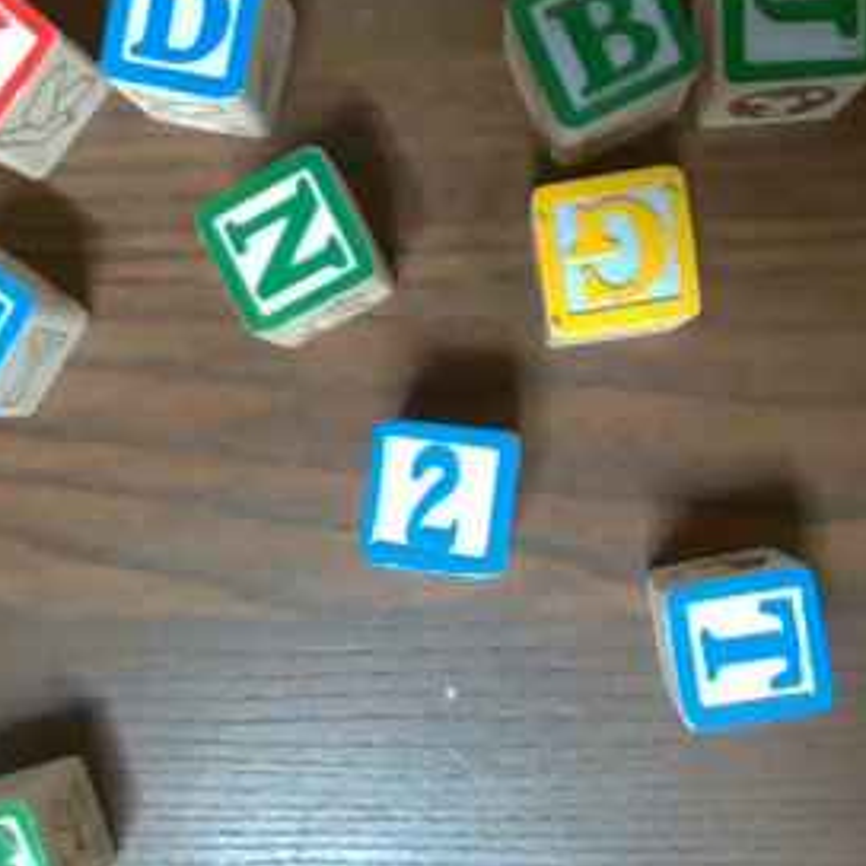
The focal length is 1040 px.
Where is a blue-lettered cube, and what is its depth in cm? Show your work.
Pixel: (440, 479)
Opposite edges: (367, 491), (509, 507)
Size in pixels = sqrt((509 - 367)^2 + (507 - 491)^2) = 143 px
True size ≈ 2.9 cm
Depth = focal length * true size / size in pixels = 1040 * 2.9 / 143 = 21.1 cm
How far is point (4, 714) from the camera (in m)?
0.257
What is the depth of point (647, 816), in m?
0.244
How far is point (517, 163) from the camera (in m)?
0.233
